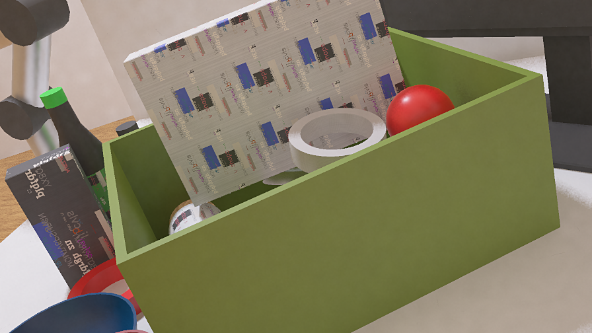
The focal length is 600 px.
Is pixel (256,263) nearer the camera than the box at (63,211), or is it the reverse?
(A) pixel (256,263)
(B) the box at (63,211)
A

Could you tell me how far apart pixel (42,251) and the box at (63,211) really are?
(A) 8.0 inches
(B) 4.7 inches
A

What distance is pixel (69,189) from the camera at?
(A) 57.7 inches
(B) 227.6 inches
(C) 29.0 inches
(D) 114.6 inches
C

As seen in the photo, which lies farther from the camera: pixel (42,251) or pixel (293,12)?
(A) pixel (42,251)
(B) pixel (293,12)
A

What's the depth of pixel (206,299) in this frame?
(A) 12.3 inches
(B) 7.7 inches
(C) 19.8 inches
C

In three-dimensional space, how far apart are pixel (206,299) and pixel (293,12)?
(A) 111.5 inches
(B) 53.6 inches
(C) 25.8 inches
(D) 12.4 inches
D

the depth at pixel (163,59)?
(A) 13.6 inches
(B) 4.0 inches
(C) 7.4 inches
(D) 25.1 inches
D

